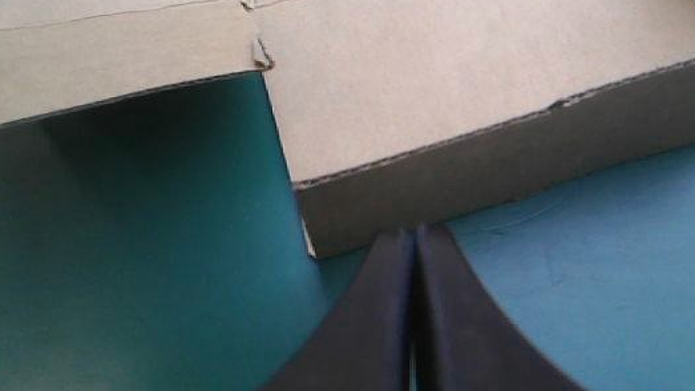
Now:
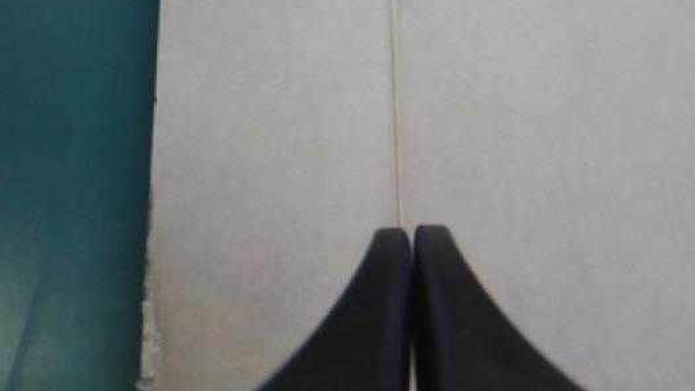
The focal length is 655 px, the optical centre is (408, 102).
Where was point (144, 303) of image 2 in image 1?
out of view
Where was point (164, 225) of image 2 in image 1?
out of view
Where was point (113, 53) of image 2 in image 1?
out of view
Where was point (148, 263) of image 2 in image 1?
out of view
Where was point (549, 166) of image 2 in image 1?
out of view
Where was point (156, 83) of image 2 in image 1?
out of view
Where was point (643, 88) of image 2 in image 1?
out of view
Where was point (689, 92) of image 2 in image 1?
out of view
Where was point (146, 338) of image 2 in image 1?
out of view
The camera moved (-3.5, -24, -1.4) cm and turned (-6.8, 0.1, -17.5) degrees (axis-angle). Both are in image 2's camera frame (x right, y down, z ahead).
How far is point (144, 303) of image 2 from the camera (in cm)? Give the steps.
In image 1: out of view, so can't triangulate
Depth ~ 27.1 cm
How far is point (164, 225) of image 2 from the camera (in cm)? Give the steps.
In image 1: out of view, so can't triangulate
Depth ~ 27.8 cm
